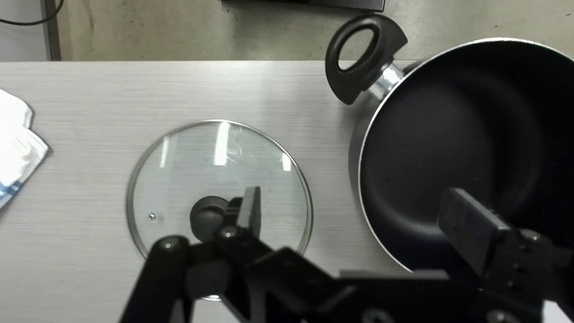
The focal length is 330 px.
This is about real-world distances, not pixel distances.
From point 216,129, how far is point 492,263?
1.216 feet

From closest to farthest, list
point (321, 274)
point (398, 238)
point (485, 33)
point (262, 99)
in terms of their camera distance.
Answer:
point (321, 274) < point (398, 238) < point (262, 99) < point (485, 33)

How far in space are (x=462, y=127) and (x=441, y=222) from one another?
0.26m

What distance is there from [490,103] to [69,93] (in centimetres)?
51.1

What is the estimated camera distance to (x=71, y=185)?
45.5 cm

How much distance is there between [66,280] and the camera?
48.4 centimetres

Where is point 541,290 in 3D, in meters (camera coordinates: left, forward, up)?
(-0.066, 0.085, -0.033)

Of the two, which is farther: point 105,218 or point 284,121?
point 105,218

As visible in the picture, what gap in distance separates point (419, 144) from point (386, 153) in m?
0.04

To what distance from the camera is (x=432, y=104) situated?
1.224ft

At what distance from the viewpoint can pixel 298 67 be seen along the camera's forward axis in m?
0.41

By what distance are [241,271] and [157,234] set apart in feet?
1.30

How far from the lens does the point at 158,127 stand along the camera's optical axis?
1.417ft

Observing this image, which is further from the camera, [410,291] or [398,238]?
[398,238]

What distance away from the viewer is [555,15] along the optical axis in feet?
4.06

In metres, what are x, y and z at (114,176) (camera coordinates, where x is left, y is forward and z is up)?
(0.236, 0.449, -0.019)

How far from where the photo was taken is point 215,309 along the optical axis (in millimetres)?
479

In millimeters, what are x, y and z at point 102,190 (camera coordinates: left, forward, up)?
(256, 454, -39)

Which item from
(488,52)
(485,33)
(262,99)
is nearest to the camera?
(488,52)

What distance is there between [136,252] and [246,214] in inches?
15.98

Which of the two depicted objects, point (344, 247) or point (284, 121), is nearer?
point (284, 121)

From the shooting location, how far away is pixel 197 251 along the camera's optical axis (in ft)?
0.37

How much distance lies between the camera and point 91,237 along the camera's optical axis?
1.536 ft
